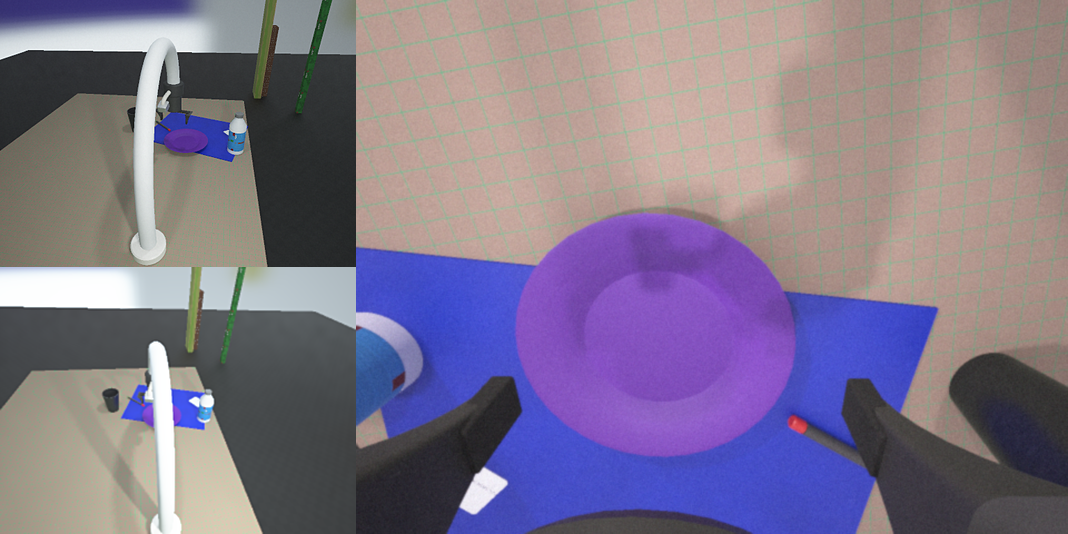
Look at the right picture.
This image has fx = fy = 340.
What's the range from the camera to point x=847, y=347? Roughly is fine.
246 mm.
What's the range from the camera to point x=1057, y=240? Roughly is fine.
224 mm.
What's the range from the camera to the plate @ x=655, y=334? Roughly is fine.
237 mm.
